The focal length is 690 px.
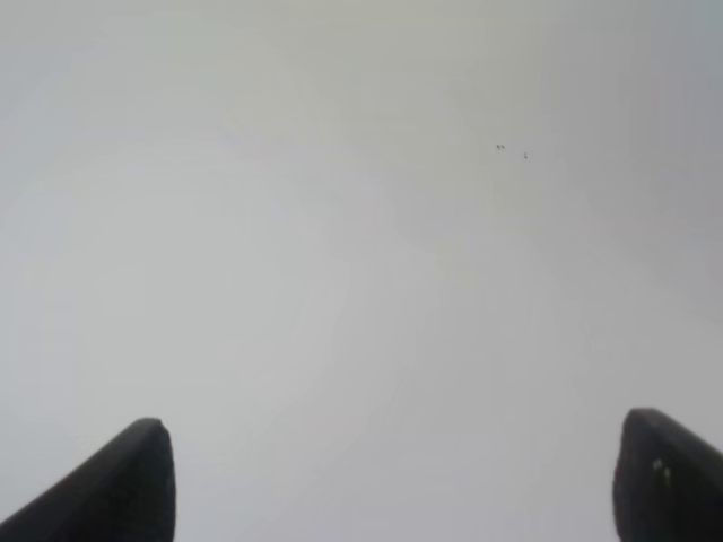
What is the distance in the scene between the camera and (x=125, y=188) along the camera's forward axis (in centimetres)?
27.6

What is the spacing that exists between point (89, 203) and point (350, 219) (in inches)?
4.29

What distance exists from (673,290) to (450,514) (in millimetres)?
123

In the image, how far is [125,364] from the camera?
0.972ft

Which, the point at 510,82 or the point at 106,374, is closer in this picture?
the point at 510,82

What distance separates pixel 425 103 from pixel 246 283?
0.327 feet

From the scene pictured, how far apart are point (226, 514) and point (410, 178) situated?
0.168m

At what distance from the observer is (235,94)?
0.257m

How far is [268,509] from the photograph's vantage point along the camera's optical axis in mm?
297

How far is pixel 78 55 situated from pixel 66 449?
172 mm

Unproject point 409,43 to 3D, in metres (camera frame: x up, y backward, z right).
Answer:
(0.077, -0.238, 0.017)

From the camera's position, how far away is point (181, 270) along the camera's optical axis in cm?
28.0

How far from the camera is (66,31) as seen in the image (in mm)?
265

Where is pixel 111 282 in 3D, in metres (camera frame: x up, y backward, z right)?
(-0.007, -0.289, -0.104)

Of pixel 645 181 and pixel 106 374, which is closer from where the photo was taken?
pixel 645 181

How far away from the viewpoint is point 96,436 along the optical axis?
1.011 ft

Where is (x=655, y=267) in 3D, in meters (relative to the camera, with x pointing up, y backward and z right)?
(0.000, -0.239, 0.102)

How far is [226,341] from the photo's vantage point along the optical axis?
0.930 feet

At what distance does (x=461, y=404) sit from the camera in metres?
0.268

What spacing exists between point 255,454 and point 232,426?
1.6cm
